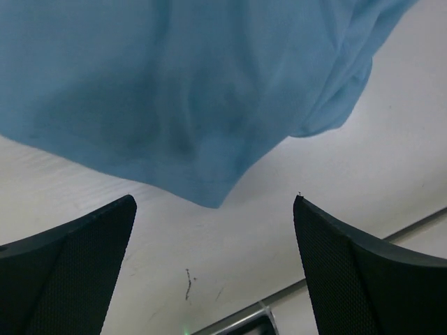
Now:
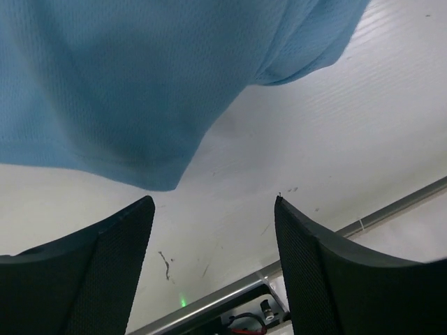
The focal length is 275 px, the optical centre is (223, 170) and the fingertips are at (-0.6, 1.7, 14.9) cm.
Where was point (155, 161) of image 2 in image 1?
[206, 182]
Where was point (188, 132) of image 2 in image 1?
[236, 165]
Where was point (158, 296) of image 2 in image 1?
[174, 318]
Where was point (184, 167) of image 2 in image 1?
[228, 190]
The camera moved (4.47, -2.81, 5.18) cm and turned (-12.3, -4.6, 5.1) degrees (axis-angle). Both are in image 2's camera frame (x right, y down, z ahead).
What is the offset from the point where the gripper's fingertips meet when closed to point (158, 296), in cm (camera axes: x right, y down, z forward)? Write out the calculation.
Match in image 1: (174, 318)
Lens distortion: small
Corrected for the turn = (174, 318) rotated by (12.3, 4.6, -5.1) degrees = (209, 250)
Disparity in x = 209 - 158 = 51 px
Pixels from centre = 209 - 223 = -14 px
Depth = (focal length × move right - pixels from centre × move ahead) / disparity = (275 × 4.47 - (-14) × 5.18) / 51 = (1229.25 - (-72.52)) / 51 = 1301.77 / 51 = 25.5 cm
Right of the camera ≈ -6.0 cm
Down from the camera ≈ 11.9 cm
From the fingertips = (right, down, depth) - fingertips = (-6.0, 11.9, 25.5) - (-0.6, 1.7, 14.9) = (-5.4, 10.2, 10.6) cm
Would the fingertips close on that exact spot? no
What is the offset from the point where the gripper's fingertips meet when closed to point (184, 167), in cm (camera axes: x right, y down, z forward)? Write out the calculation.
Match in image 1: (228, 190)
Lens distortion: small
Corrected for the turn = (228, 190) rotated by (12.3, 4.6, -5.1) degrees = (249, 129)
Disparity in x = 249 - 184 = 65 px
Pixels from centre = 249 - 223 = 26 px
Depth = (focal length × move right - pixels from centre × move ahead) / disparity = (275 × 4.47 - 26 × 5.18) / 65 = (1229.25 - 134.68) / 65 = 1094.57 / 65 = 16.8 cm
Right of the camera = (x - centre x) × depth / focal length = (184 - 223) × 16.8 / 275 = -2.4 cm
Down from the camera = (y - centre y) × depth / focal length = (167 - 170) × 16.8 / 275 = -0.2 cm
From the fingertips = (right, down, depth) - fingertips = (-2.4, -0.2, 16.8) - (-0.6, 1.7, 14.9) = (-1.8, -1.9, 1.9) cm
Would the fingertips close on that exact spot? no
